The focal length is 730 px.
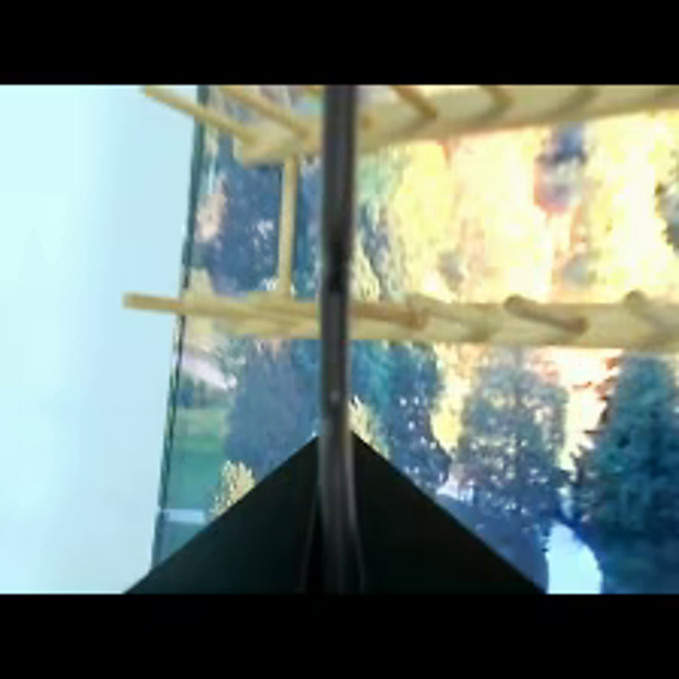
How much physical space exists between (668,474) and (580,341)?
6.6 centimetres

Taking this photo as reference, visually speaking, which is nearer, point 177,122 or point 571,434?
point 571,434

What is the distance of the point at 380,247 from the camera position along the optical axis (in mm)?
388

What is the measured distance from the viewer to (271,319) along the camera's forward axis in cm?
43.0

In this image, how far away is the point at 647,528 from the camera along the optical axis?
0.987 ft

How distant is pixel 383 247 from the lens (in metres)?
0.387

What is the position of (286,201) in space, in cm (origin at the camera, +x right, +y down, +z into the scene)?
(-1.8, -8.7, 42.4)

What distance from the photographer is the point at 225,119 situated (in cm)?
45.6

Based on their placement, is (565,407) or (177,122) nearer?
(565,407)

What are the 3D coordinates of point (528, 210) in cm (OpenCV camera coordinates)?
(10.0, -6.6, 34.2)

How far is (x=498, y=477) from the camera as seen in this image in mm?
339

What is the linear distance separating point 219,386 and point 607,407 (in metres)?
0.227

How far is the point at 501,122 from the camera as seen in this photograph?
354 millimetres

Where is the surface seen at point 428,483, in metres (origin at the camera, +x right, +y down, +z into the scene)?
(0.055, 0.065, 0.359)

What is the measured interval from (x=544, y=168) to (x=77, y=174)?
0.317 m

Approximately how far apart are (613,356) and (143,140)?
343 millimetres

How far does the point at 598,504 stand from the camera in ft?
1.025

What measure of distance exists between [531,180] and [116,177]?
295 millimetres

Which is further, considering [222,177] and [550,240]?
[222,177]

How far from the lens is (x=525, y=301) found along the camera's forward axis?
33.5cm

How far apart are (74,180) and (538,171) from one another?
0.315 m
